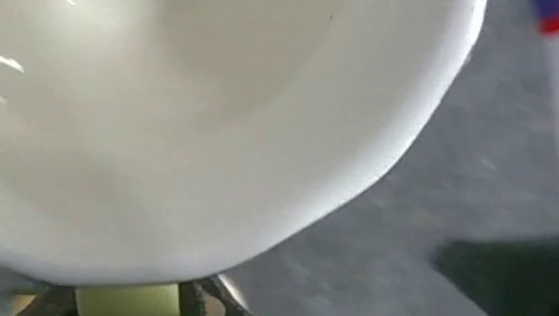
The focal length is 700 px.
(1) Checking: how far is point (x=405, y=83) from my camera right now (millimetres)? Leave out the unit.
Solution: 94
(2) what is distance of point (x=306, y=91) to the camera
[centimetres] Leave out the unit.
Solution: 10.2
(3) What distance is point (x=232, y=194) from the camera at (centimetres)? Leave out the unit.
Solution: 9.3
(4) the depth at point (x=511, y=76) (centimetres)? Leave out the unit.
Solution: 82.5
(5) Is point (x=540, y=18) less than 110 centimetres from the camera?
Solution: Yes.
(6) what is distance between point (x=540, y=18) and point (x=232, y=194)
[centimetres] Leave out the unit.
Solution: 85.7
